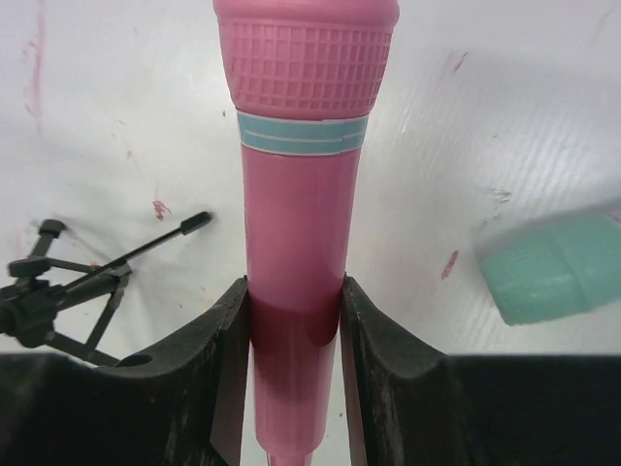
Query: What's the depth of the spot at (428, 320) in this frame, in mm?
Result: 240 millimetres from the camera.
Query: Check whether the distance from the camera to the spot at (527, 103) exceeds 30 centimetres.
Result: no
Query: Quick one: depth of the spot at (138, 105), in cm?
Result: About 28.5 centimetres.
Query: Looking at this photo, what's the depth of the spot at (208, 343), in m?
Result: The depth is 0.084 metres.
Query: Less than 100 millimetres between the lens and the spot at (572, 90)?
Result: no
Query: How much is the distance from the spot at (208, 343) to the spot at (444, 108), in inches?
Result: Straight line: 7.5 inches.
